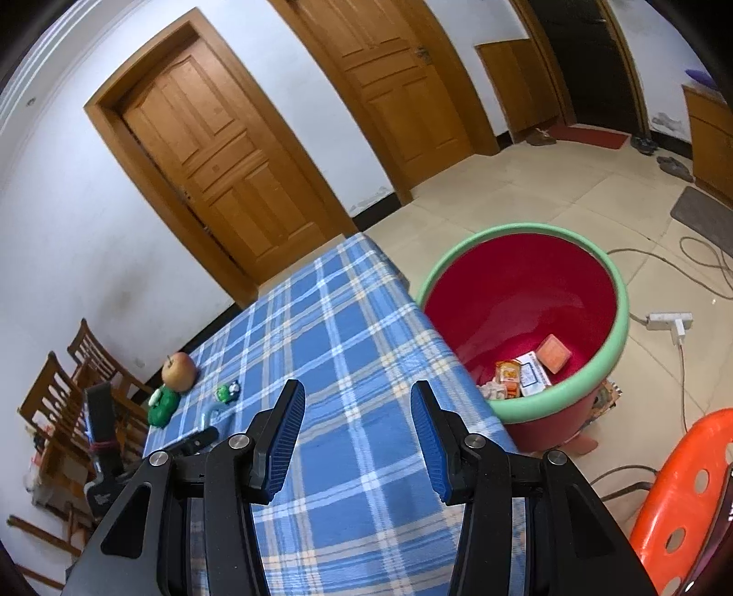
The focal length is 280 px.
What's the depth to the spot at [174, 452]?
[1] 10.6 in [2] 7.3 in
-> [2]
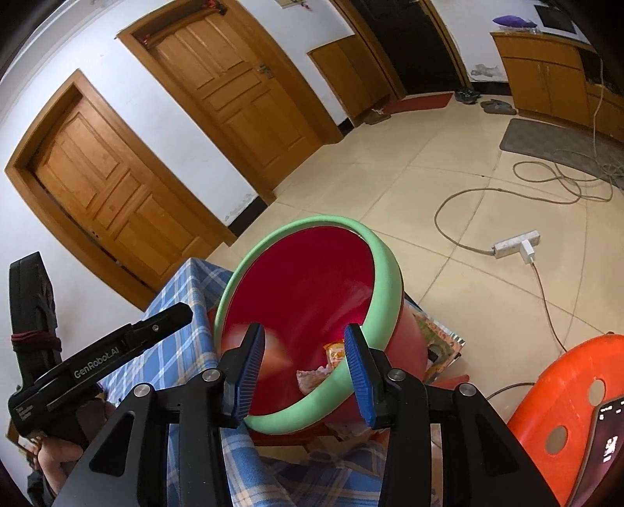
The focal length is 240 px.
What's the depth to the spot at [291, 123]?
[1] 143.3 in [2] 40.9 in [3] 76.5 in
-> [3]
